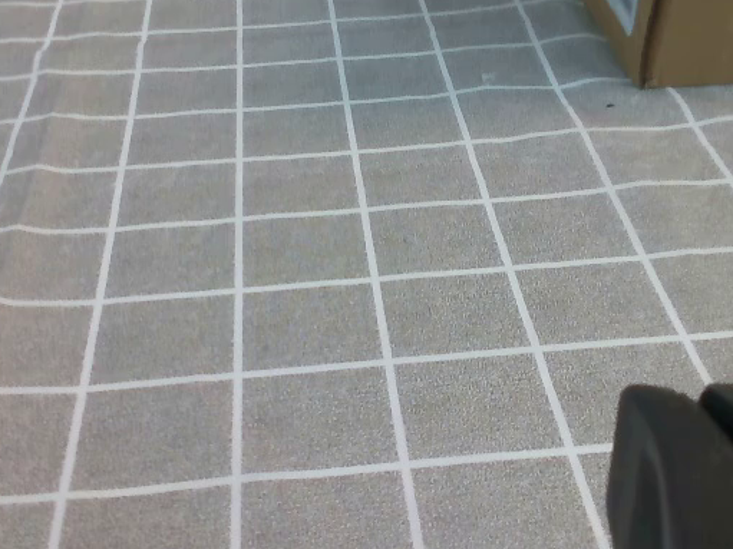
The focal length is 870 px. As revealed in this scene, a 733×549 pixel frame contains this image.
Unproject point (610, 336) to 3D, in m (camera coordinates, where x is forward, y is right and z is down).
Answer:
(0.287, 0.080, 0.020)

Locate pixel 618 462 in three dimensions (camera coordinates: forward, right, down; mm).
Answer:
(114, 33, 24)

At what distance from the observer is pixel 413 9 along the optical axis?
457mm

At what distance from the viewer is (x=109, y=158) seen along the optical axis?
14.36 inches

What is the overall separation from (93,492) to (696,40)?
0.301 metres

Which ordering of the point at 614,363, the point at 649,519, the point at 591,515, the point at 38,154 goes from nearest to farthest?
1. the point at 649,519
2. the point at 591,515
3. the point at 614,363
4. the point at 38,154

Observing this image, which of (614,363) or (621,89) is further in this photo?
(621,89)

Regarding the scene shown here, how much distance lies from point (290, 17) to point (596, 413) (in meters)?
0.279

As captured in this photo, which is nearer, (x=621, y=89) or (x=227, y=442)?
(x=227, y=442)

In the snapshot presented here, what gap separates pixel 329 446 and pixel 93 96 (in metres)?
0.227

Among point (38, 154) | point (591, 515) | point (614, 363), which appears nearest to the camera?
point (591, 515)

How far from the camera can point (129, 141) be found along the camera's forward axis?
374 millimetres

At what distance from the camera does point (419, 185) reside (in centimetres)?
34.8

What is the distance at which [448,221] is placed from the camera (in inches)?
13.04

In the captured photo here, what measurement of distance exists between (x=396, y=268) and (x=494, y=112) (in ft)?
0.359

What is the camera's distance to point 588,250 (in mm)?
317

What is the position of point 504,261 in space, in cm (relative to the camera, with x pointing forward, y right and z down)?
(31.4, 5.0, -0.5)

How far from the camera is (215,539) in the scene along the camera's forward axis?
0.236m

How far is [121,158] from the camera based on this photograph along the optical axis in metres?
0.365

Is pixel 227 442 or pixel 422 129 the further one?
pixel 422 129

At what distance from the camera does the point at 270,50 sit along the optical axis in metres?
0.428

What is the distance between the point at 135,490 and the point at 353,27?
0.278m

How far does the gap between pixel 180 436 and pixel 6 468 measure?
5.0 cm
